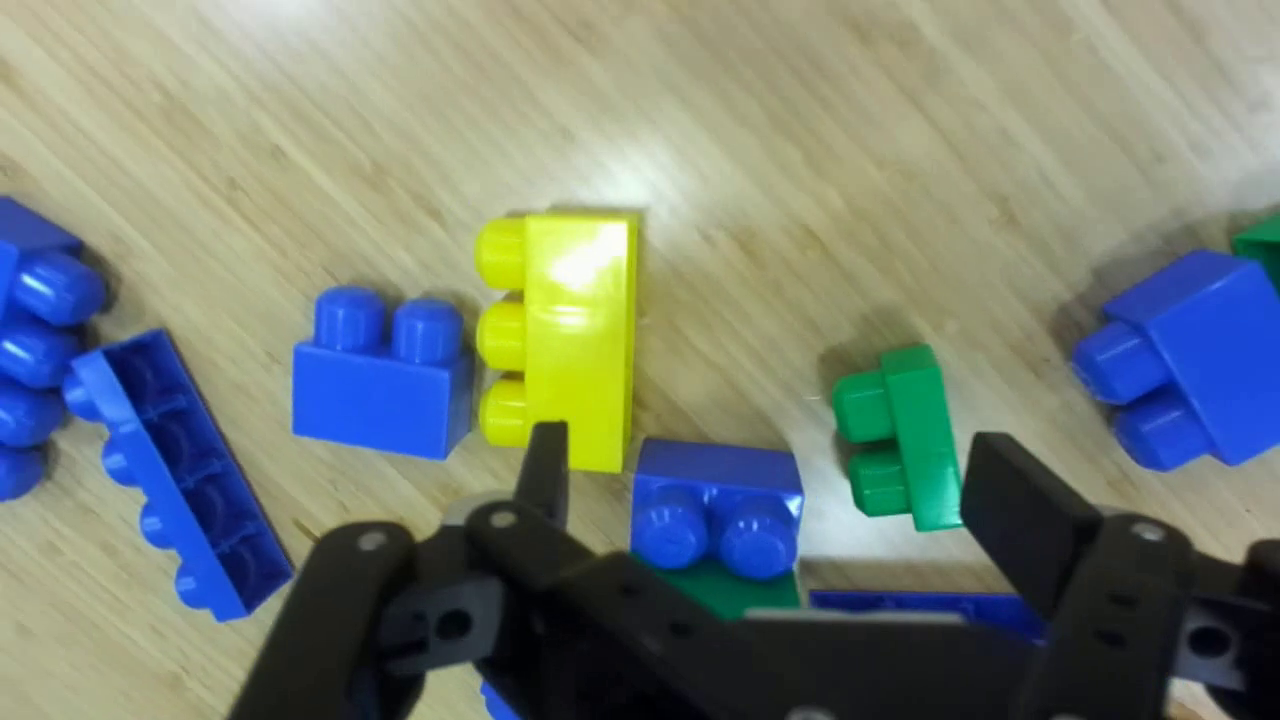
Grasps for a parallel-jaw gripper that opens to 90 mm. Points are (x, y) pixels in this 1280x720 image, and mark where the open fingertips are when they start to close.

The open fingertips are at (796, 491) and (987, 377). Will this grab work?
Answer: No

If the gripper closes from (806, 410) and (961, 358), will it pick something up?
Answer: Yes

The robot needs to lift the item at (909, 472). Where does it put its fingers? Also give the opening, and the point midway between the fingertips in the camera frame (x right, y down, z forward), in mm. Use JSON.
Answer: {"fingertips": [[865, 323], [906, 530]], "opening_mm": 89, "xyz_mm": [95, 26, 285]}

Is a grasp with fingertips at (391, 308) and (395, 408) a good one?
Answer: No

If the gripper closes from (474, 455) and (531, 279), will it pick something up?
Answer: No

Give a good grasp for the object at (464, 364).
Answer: [[365, 247], [397, 457]]

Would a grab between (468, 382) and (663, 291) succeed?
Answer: No

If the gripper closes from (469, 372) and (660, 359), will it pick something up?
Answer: No

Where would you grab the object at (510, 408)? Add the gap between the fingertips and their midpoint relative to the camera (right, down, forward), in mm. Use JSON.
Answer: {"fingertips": [[474, 326], [652, 339]], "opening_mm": 71, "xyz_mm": [-31, -12, 288]}

